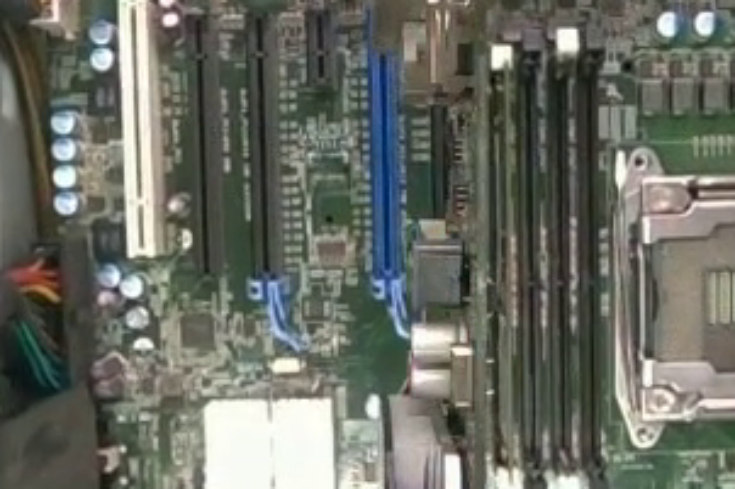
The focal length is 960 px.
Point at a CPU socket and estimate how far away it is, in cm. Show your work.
Pixel: (724, 256)
Endpoints: (722, 177), (726, 420)
Apparent size = sqrt((726 - 722)^2 + (420 - 177)^2) = 243 px
True size ≈ 8.3 cm
Distance = focal length * true size / apparent size = 960 * 8.3 / 243 = 32.8 cm
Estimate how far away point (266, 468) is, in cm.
33.2
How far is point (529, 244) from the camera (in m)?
0.326
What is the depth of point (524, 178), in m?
0.323
